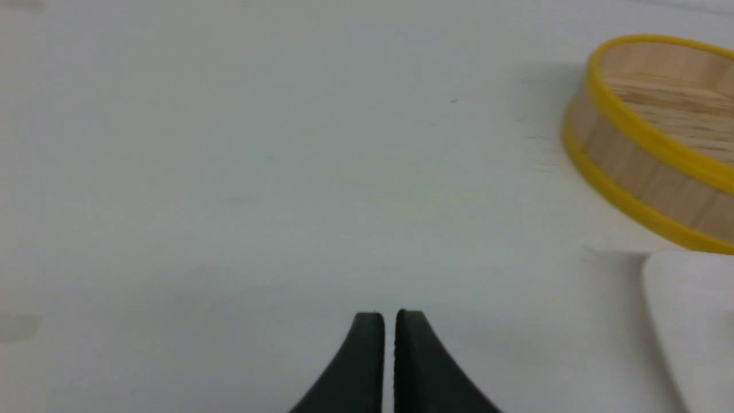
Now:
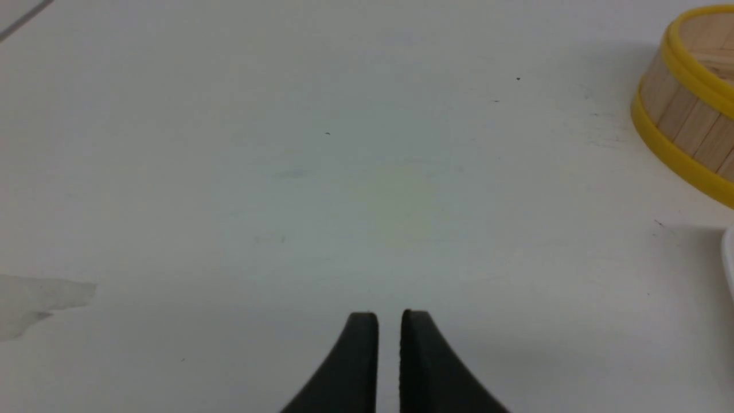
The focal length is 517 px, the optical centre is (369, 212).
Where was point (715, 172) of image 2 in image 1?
[636, 196]
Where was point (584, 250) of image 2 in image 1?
[518, 279]
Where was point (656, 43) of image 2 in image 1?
[581, 66]
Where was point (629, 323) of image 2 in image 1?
[560, 350]
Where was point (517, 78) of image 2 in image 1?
[455, 101]
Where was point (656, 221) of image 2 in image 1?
[583, 246]
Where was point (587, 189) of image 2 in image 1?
[521, 215]
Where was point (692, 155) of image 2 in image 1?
[616, 180]
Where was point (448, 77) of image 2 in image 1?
[389, 101]
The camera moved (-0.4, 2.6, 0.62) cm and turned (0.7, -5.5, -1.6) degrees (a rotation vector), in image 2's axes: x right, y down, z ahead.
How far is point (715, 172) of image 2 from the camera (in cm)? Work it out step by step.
Match in image 1: (636, 196)
Lens distortion: small
Without the rotation = (636, 196) rotated by (-0.7, 5.5, 1.6) degrees = (703, 210)
Parallax in y = 210 − 172 = 38 px
Pixels from centre = 210 − 212 = -2 px
Depth = (focal length × move down − pixels from centre × move ahead) / parallax = (517 × 2.6 − (-2) × 0.62) / 38 = (1344.2 − (-1.24)) / 38 = 1345.44 / 38 = 35.4 cm
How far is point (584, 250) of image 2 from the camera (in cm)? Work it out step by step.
Match in image 1: (518, 279)
Lens distortion: small
Without the rotation = (518, 279) rotated by (-0.7, 5.5, 1.6) degrees = (572, 293)
Parallax in y = 293 − 250 = 43 px
Pixels from centre = 293 − 212 = 81 px
Depth = (focal length × move down − pixels from centre × move ahead) / parallax = (517 × 2.6 − 81 × 0.62) / 43 = (1344.2 − 50.22) / 43 = 1293.98 / 43 = 30.1 cm
